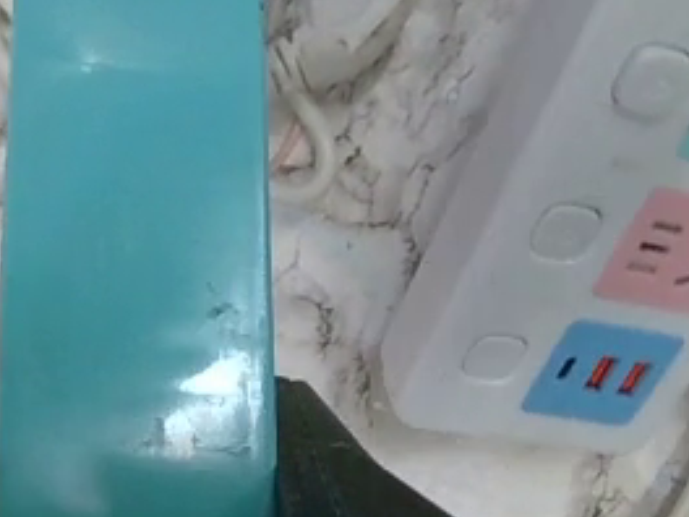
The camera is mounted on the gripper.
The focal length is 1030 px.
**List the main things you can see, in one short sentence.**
There is a glossy teal object, a white power strip, a pale cable and a dark object on a white marble-patterned surface.

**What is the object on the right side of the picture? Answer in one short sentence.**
It is a white power strip with sockets, buttons and USB ports.

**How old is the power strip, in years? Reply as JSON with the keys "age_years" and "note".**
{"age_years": null, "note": "The photo can't show how old the power strip is."}

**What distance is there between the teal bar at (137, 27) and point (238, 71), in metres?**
Approximately 0.013 m

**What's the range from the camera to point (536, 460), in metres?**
Approximately 0.331 m

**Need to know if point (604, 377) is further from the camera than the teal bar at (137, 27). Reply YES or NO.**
YES

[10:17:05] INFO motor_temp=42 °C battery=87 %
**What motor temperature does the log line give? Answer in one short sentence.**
The log line gives a motor temperature of 42 °C.

